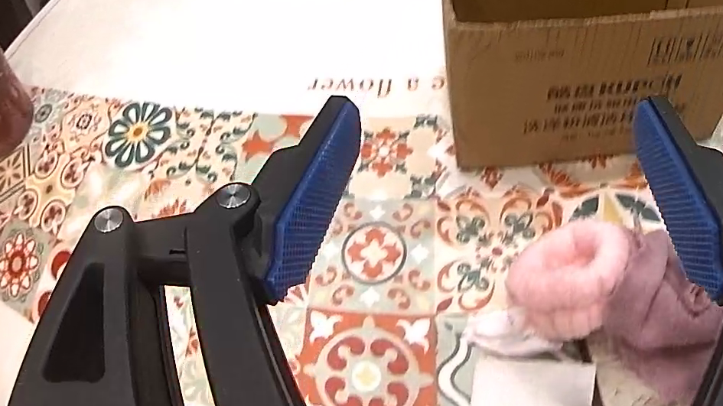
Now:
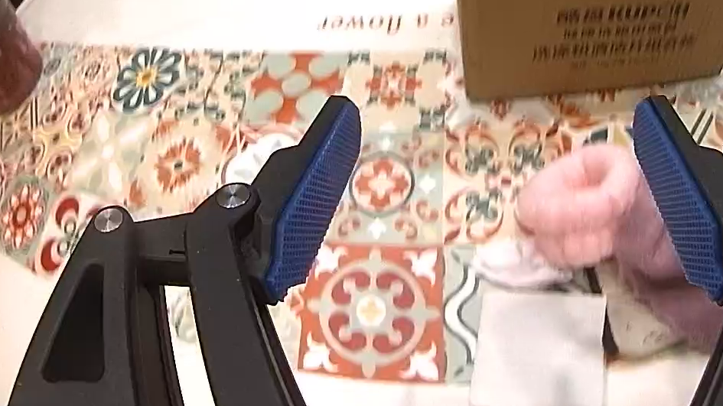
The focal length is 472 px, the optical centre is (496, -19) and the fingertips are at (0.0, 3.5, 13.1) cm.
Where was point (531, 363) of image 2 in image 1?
out of view
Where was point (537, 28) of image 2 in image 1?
[528, 104]
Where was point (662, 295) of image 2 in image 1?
[650, 363]
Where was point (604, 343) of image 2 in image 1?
out of view
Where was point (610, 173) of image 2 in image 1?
[600, 251]
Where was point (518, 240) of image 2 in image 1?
[509, 311]
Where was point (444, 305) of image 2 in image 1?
[438, 372]
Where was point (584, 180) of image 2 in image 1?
[574, 255]
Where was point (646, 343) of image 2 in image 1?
out of view
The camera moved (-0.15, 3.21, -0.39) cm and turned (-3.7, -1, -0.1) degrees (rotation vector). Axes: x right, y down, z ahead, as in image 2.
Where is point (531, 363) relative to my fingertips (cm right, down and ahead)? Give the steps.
In image 1: out of view, so can't triangulate
Depth by eye: about 20.9 cm
Right of the camera: about 2.0 cm
Down from the camera: about 22.5 cm
Offset = (right, down, depth) - fingertips = (2.0, 22.5, 20.9) - (0.0, 3.5, 13.1) = (2.0, 19.0, 7.8) cm
Would the fingertips close on that exact spot? no
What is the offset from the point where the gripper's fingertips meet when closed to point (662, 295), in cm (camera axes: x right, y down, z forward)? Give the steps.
In image 1: (650, 363)
Lens distortion: too large to triangulate
Depth by eye: about 21.6 cm
Right of the camera: about 9.6 cm
Down from the camera: about 18.2 cm
Offset = (right, down, depth) - fingertips = (9.6, 18.2, 21.6) - (0.0, 3.5, 13.1) = (9.6, 14.7, 8.5) cm
Would the fingertips close on that exact spot? no
